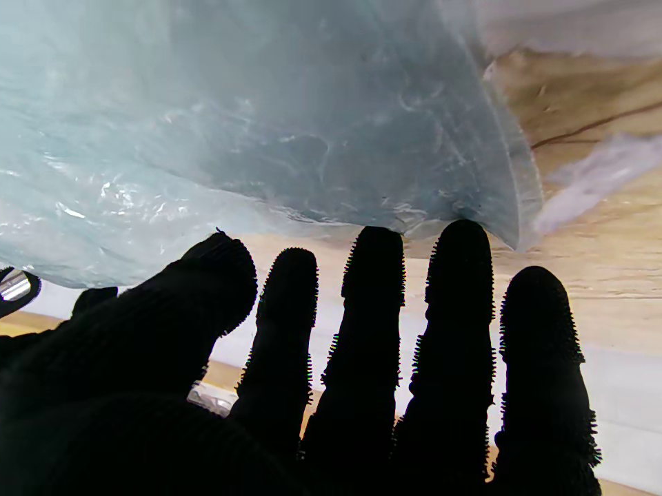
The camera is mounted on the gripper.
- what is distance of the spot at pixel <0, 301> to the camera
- 22.8 centimeters
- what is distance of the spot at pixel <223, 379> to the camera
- 62.7 centimeters
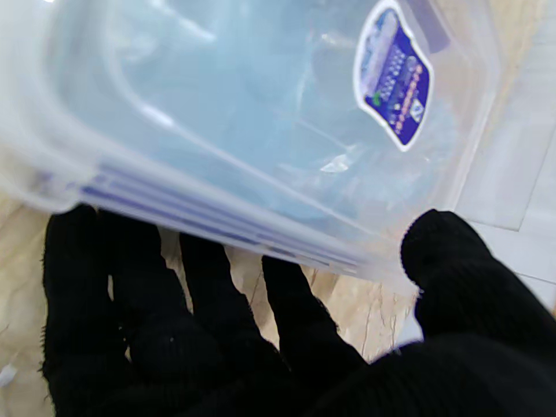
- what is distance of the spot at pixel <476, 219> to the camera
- 41.5 centimeters
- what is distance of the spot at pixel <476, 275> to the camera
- 7.1 centimeters
